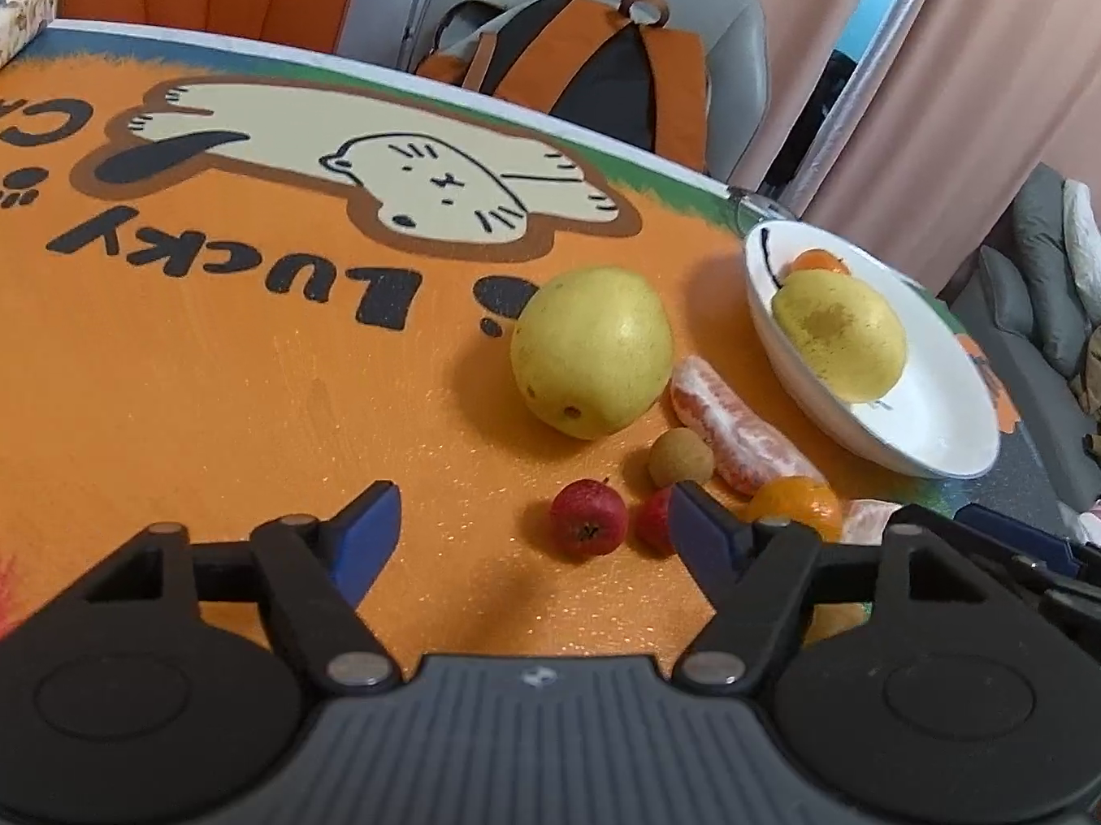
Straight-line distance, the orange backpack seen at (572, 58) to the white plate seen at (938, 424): 549 millimetres.
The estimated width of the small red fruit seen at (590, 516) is 25 millimetres.
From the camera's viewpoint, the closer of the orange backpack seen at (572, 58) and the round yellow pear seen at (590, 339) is the round yellow pear.
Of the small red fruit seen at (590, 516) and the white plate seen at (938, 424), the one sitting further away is the white plate.
